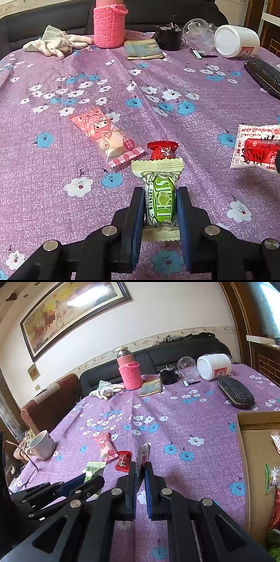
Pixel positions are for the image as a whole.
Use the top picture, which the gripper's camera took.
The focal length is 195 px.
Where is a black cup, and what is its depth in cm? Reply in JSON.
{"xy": [169, 38], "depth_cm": 42.9}
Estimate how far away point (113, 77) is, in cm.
31.6
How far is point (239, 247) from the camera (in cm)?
6.4
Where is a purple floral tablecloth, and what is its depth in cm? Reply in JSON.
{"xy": [60, 182], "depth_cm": 16.8}
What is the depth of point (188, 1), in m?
1.184
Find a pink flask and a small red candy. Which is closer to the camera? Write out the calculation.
Pink flask: pixel (110, 17), depth ≈ 38.1 cm
Small red candy: pixel (162, 149), depth ≈ 18.7 cm
Depths: 18.7 < 38.1
Closer: small red candy
